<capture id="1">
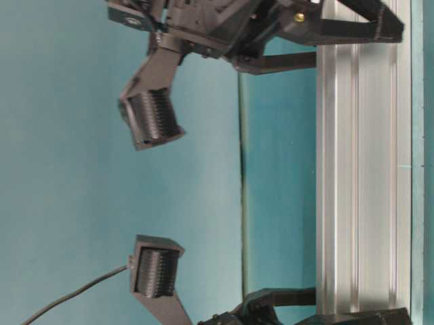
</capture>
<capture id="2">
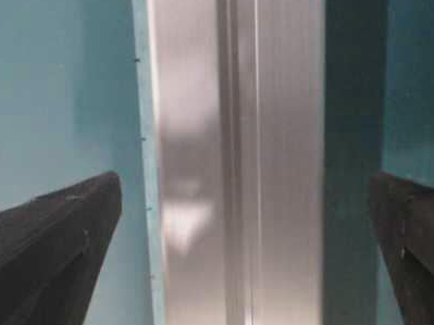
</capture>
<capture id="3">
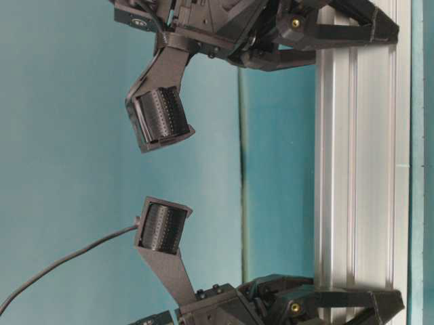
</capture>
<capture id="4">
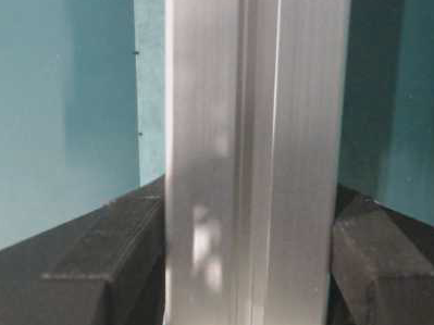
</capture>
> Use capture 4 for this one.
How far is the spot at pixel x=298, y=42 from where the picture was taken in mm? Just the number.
109
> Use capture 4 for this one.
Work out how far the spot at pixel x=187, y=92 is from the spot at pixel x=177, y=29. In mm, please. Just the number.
10
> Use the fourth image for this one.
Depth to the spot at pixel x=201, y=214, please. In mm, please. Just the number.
115
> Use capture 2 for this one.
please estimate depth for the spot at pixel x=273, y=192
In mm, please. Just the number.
118
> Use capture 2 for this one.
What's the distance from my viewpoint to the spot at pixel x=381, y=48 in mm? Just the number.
171
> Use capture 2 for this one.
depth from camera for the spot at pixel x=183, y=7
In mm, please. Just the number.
107
